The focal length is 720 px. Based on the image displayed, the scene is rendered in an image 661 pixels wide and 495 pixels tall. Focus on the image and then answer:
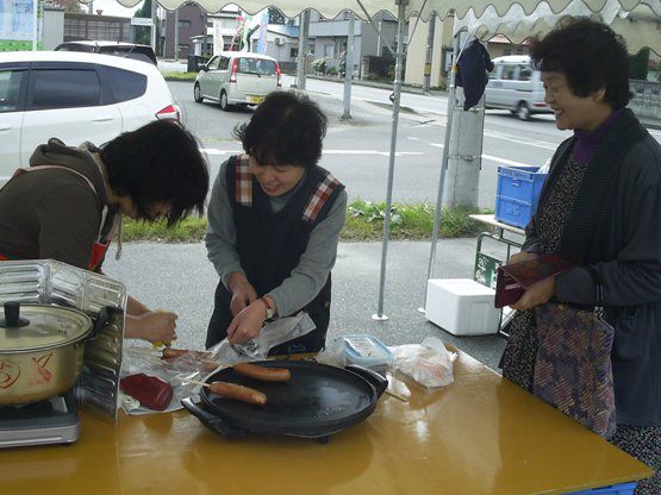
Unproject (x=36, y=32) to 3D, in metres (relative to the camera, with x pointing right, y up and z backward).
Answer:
(-5.06, 3.70, -12.15)

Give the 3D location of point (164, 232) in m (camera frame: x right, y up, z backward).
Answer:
(-1.65, 0.15, -7.14)

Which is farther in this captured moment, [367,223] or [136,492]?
[367,223]

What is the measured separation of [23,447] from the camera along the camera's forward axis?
4.90ft

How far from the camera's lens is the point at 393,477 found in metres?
1.56

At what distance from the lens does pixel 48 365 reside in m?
1.41

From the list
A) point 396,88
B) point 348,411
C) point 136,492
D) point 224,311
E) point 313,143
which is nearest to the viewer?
point 136,492

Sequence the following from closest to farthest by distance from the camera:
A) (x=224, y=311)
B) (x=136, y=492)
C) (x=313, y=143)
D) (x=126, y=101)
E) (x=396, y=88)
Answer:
(x=136, y=492)
(x=313, y=143)
(x=224, y=311)
(x=396, y=88)
(x=126, y=101)

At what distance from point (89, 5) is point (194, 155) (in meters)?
2.61

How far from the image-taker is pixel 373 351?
2.20 m

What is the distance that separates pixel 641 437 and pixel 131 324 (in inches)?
58.6

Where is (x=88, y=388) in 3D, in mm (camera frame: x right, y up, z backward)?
(-574, -335, -1699)

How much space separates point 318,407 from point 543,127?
1935 cm

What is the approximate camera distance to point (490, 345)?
196 inches

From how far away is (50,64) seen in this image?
688 centimetres

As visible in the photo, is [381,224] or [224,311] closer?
[224,311]

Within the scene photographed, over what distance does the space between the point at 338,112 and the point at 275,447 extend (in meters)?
19.7

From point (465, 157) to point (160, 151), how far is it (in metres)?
6.21

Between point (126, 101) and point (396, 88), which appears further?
point (126, 101)

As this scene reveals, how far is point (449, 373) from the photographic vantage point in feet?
6.97

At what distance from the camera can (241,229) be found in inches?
93.6

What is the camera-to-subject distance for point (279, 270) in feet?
7.83

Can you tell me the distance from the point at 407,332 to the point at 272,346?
119 inches
